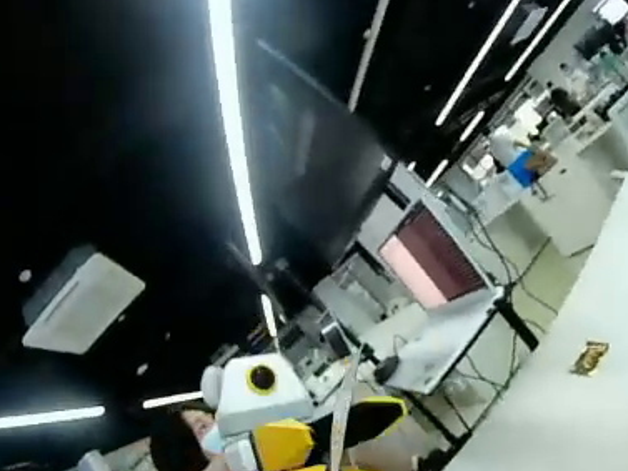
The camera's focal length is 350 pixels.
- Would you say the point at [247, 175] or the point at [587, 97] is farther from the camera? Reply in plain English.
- Between the point at [247, 175] and the point at [587, 97], the greater distance from the camera belongs to the point at [587, 97].
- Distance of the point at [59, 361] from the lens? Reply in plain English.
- The image puts the point at [59, 361] at a depth of 9.7 ft.
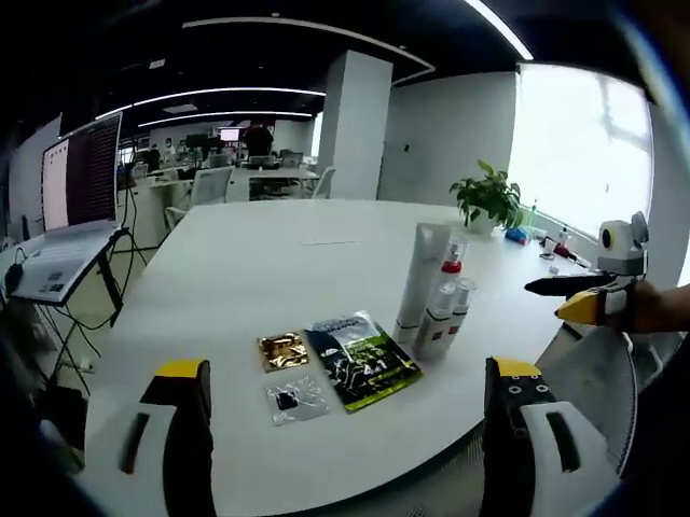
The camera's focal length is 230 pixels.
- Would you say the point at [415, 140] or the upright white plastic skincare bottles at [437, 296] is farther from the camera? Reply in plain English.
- Between the point at [415, 140] and the upright white plastic skincare bottles at [437, 296], the greater distance from the camera belongs to the point at [415, 140].
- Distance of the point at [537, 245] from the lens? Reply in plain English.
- The image puts the point at [537, 245] at a depth of 3.5 ft.
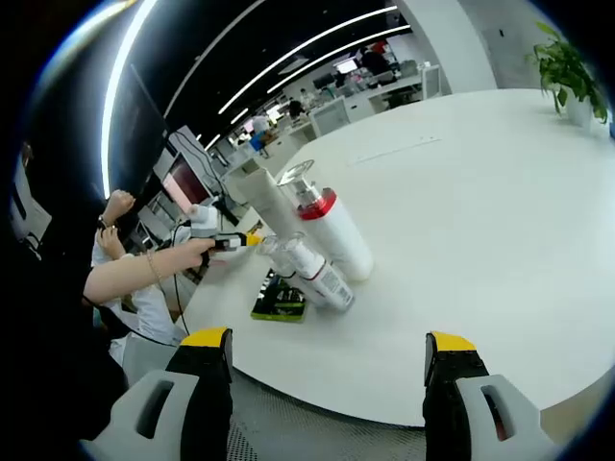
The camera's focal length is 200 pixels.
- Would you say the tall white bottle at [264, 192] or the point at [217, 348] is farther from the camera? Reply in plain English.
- Between the tall white bottle at [264, 192] and the point at [217, 348], the greater distance from the camera belongs to the tall white bottle at [264, 192].
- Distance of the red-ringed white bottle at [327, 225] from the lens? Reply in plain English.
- The image puts the red-ringed white bottle at [327, 225] at a depth of 0.7 ft.
